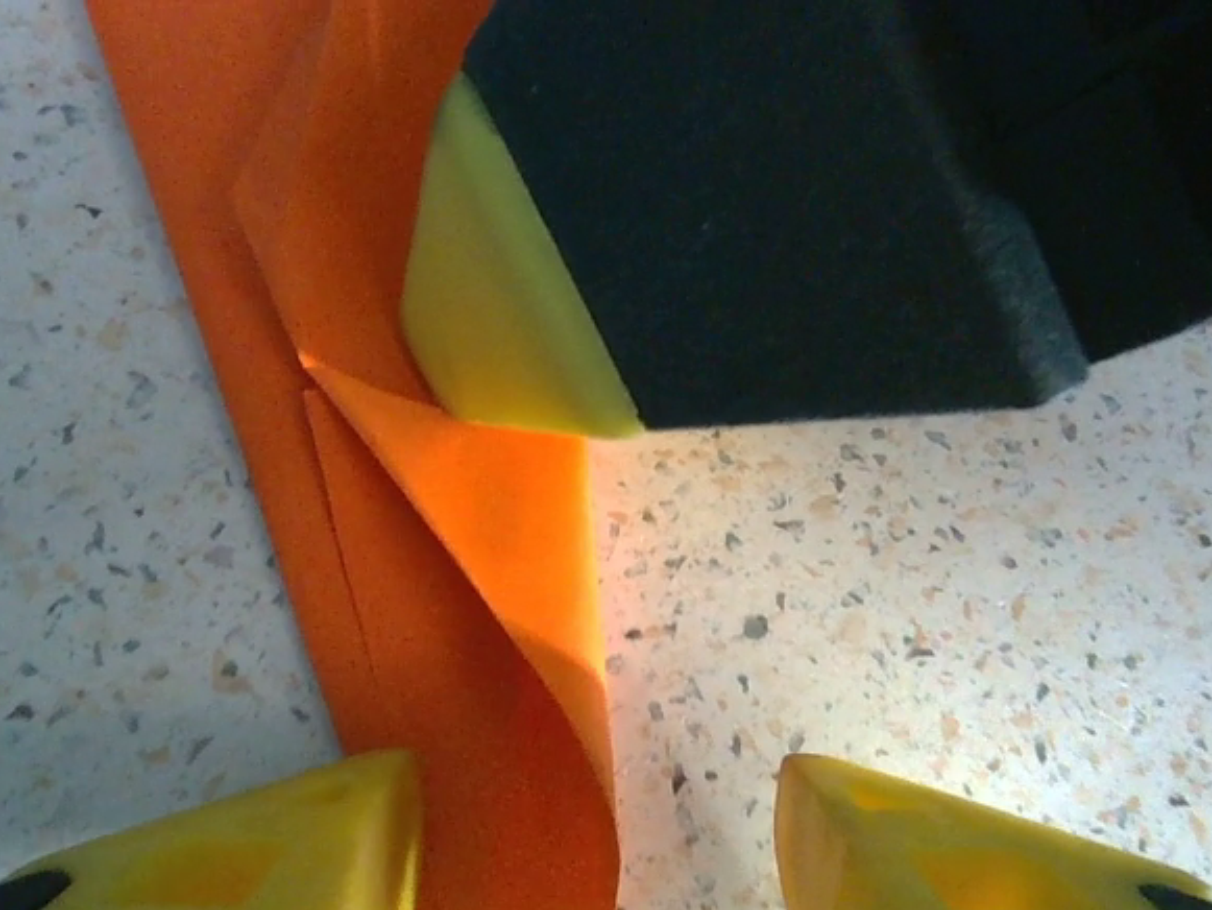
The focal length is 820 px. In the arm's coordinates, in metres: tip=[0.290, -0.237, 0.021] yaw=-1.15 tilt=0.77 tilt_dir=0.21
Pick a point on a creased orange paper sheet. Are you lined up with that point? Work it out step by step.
Creased orange paper sheet: at (432, 537)
Where the gripper would land if lowered vertically: (589, 794)
Error right in the image ≈ -0.020 m
Error up in the image ≈ 0.031 m
Image right, in the arm's axes = (cos(yaw), sin(yaw)) = (cos(-1.15), sin(-1.15)) = (0.408, -0.913)
Image up, in the arm's axes = (-sin(yaw), cos(yaw)) = (0.913, 0.408)
Move = error right × image right + error up × image up = -0.020 × (0.408, -0.913) + 0.031 × (0.913, 0.408) = (0.020, 0.031) m
Target = tip + move = (0.290, -0.237) + (0.020, 0.031) = (0.310, -0.206) m
Length of the move = √(0.020² + 0.031²) = 0.037 m
Lined up (within 0.02 m)? 0.037 ≥ 0.02, so no
